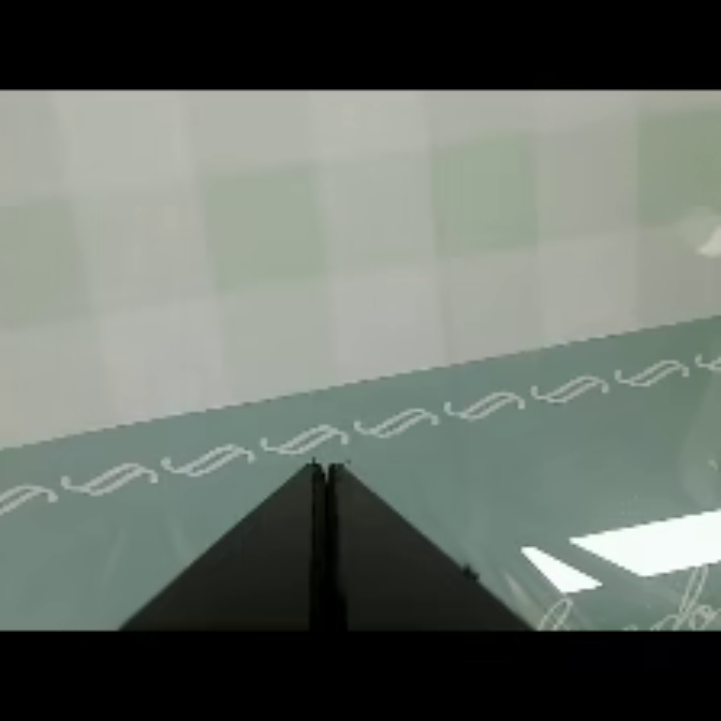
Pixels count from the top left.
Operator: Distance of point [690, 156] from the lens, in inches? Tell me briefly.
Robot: From the lens, point [690, 156] is about 10.9 inches away.
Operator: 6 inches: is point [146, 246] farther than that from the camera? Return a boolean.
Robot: True
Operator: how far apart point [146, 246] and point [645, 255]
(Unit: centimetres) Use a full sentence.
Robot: Point [645, 255] lies at a distance from point [146, 246] of about 18.0 centimetres.
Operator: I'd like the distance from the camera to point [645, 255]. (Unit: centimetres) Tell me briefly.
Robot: Point [645, 255] is at a depth of 28.7 centimetres.
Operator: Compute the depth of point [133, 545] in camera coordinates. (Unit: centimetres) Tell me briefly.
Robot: Point [133, 545] is at a depth of 27.8 centimetres.
